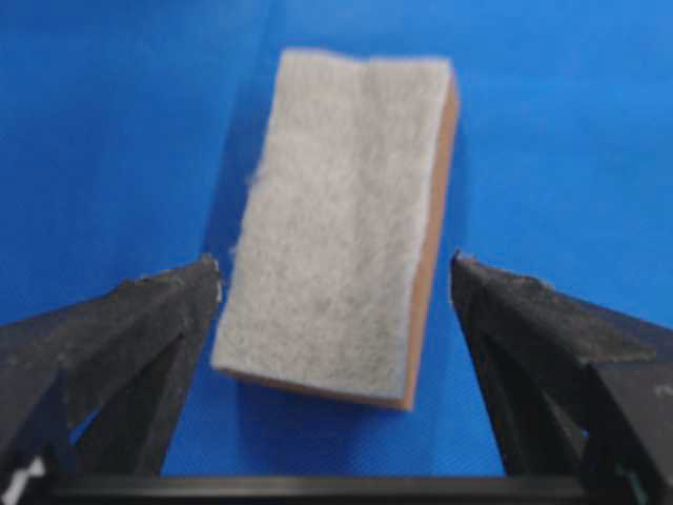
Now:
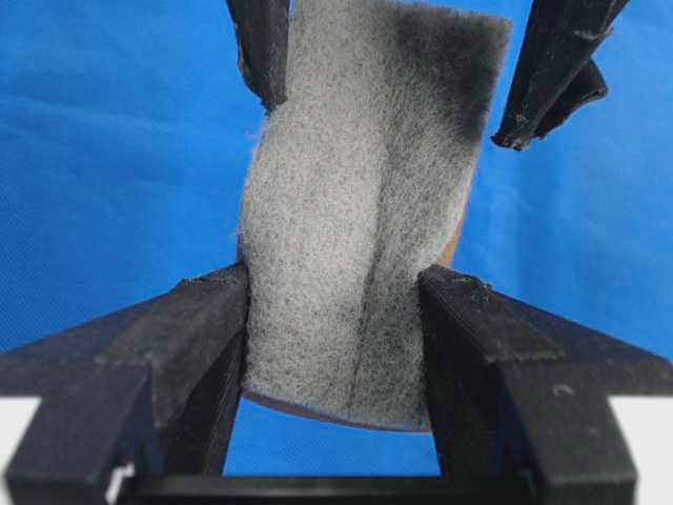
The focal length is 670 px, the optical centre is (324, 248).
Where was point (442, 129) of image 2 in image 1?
moved
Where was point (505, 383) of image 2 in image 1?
on the gripper
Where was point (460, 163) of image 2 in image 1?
moved
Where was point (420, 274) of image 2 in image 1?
moved
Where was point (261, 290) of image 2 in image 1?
moved
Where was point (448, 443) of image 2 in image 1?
on the gripper
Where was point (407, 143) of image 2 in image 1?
moved
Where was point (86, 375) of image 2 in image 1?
on the gripper
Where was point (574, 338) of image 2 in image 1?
on the gripper
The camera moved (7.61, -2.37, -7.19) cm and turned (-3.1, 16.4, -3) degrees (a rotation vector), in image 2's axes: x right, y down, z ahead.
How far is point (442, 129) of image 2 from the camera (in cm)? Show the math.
Same point in image 1: it moved, so can't triangulate
Depth by eye ≈ 14.3 cm
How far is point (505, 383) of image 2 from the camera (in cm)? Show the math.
Same point in image 1: it moves with the camera, so can't triangulate
Depth by eye ≈ 8.1 cm
